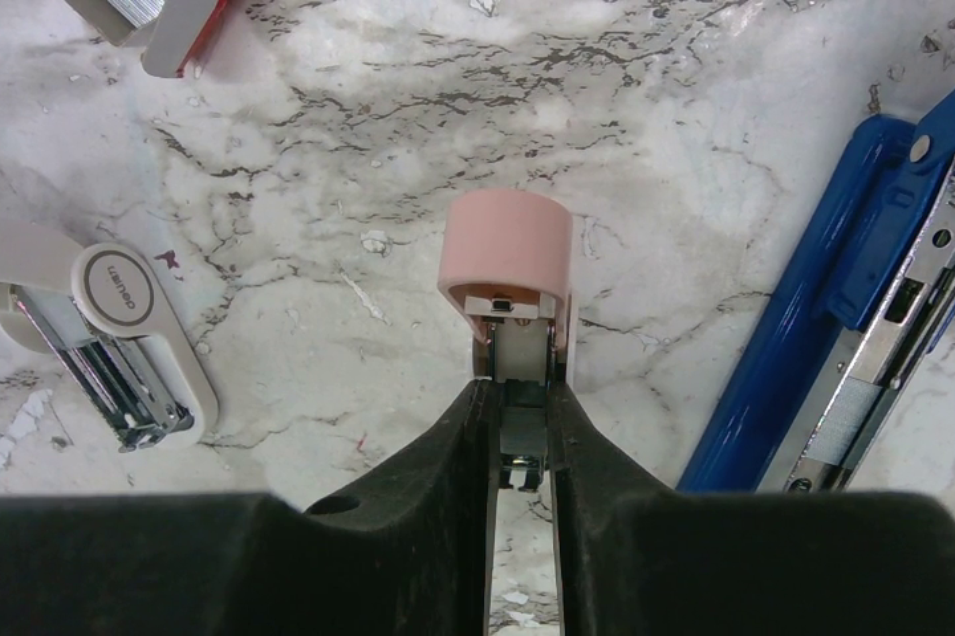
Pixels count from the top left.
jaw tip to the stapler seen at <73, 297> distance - 12 centimeters
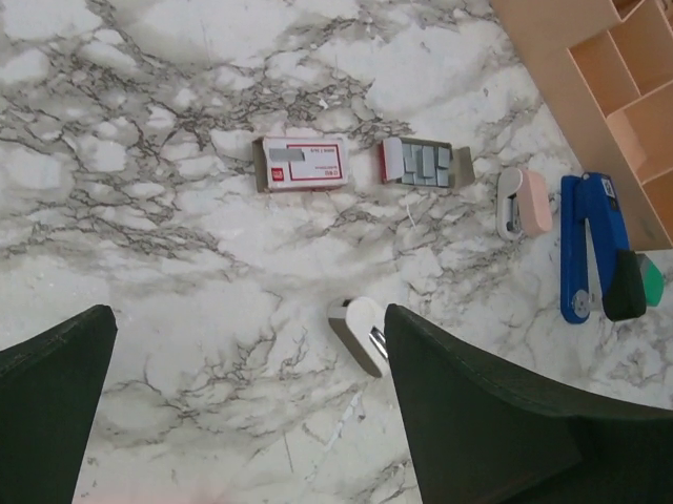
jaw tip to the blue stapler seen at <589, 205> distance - 45 centimeters
